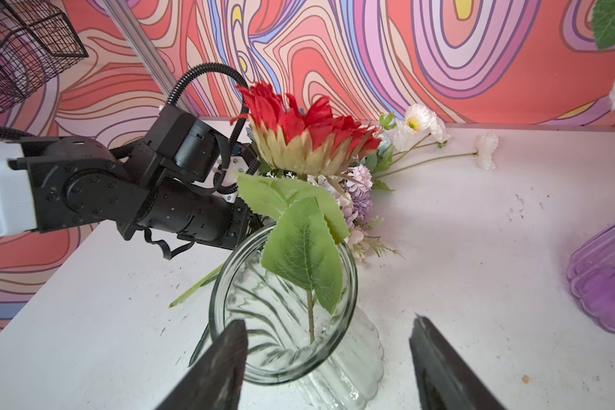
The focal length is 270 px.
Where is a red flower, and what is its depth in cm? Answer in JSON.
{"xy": [313, 143], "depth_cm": 13.8}
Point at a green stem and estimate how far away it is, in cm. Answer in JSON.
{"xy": [447, 156], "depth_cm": 49.1}
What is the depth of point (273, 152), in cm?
14.6
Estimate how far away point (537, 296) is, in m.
0.320
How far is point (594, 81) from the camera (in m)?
0.438
